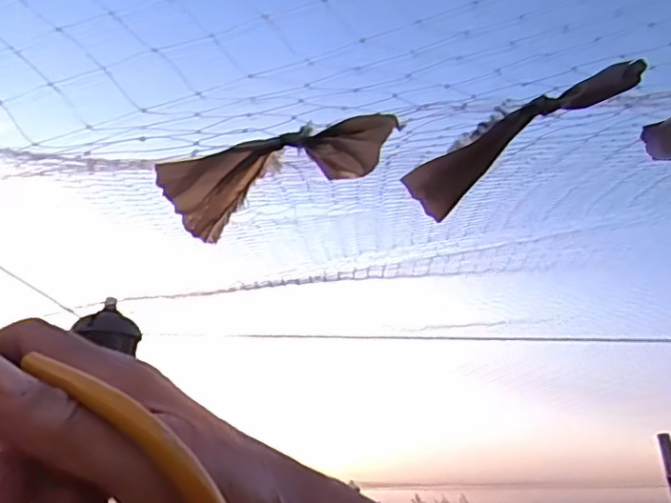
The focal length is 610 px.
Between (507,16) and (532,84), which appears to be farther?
(532,84)

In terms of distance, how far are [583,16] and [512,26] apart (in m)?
0.030

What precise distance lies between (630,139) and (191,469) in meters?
0.320

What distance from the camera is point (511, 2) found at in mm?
229

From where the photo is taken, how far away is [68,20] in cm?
22.8

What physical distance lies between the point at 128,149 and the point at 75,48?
0.041 m

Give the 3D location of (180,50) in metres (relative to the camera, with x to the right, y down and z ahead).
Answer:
(-0.058, -0.075, 0.228)

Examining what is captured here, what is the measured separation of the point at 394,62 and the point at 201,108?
0.253 feet

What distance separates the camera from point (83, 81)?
0.758ft

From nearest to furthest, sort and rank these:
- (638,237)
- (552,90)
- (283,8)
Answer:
(283,8) < (552,90) < (638,237)

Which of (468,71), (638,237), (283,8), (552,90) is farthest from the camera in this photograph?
(638,237)

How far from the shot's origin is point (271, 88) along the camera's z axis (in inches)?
9.33

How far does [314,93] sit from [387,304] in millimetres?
1064

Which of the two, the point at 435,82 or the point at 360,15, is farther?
the point at 435,82

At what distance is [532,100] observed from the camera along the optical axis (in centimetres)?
28.9

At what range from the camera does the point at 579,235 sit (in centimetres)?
73.7

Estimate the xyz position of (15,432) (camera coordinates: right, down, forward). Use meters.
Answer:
(-0.094, 0.053, 0.180)

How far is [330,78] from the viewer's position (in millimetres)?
239

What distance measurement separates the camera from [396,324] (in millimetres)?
1292

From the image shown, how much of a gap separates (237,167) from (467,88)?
106 millimetres

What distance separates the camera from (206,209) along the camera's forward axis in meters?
0.267

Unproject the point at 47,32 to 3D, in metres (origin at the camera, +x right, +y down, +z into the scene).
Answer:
(-0.108, -0.082, 0.229)

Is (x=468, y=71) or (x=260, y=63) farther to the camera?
(x=468, y=71)
